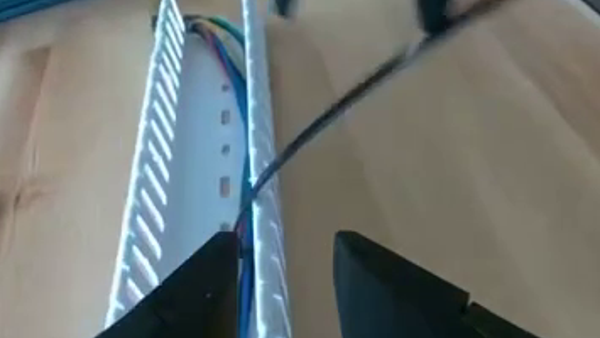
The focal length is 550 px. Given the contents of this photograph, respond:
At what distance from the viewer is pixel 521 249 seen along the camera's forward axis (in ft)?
0.710

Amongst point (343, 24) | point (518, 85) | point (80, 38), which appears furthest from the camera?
point (80, 38)

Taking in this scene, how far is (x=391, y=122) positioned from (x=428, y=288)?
19.9 cm

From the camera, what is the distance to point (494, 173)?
24.3cm

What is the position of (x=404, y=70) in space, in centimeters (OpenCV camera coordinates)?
(5.4, -5.2, 29.7)

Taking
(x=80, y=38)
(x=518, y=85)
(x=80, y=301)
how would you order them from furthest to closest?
1. (x=80, y=38)
2. (x=518, y=85)
3. (x=80, y=301)

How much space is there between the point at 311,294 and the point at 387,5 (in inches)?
7.99

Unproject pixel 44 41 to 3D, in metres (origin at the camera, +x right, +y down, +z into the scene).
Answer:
(-0.193, -0.097, 0.393)

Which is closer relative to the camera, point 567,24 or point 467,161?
point 467,161

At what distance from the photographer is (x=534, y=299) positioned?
20.2 cm

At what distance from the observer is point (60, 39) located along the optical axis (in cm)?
39.1

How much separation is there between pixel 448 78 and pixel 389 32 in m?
0.055

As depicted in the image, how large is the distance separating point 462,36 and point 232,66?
12.9 centimetres

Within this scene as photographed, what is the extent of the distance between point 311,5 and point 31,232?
22.2 centimetres

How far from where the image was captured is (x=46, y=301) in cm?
23.2

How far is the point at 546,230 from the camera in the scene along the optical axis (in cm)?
22.0

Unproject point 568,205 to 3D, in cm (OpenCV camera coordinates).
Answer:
(10.4, 1.4, 22.7)

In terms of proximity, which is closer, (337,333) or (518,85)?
(337,333)

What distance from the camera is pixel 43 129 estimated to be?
12.51 inches

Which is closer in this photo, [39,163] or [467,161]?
[467,161]

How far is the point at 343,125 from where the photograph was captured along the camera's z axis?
278 millimetres

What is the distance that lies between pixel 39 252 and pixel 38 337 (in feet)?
0.154

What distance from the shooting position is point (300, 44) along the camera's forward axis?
333 mm
